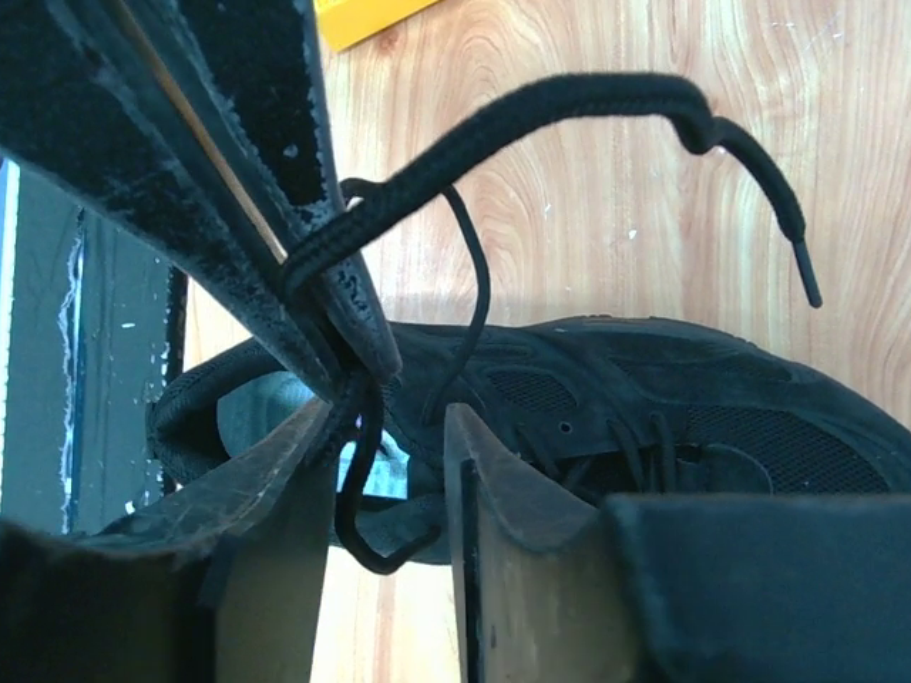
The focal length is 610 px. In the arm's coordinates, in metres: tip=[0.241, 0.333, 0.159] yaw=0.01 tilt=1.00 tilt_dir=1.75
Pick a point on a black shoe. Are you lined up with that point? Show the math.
Black shoe: pixel (648, 406)
Going straight down, the gripper lands at: (428, 409)
Offset right in the image: about 0.066 m
Offset up in the image: about 0.000 m
Image right, in the arm's axes = (cos(yaw), sin(yaw)) = (cos(0.01), sin(0.01)) = (1.000, 0.010)
Image up, in the arm's axes = (-sin(yaw), cos(yaw)) = (-0.010, 1.000)
Move = offset right * image right + offset up * image up = 0.066 * (1.000, 0.010) + 0.000 * (-0.010, 1.000) = (0.066, 0.001) m
Goal = tip + move = (0.241, 0.333) + (0.066, 0.001) = (0.307, 0.334) m
Length of the move = sqrt(0.066^2 + 0.001^2) = 0.066 m
Lined up (within 0.02 m)? 0.066 >= 0.02, so no
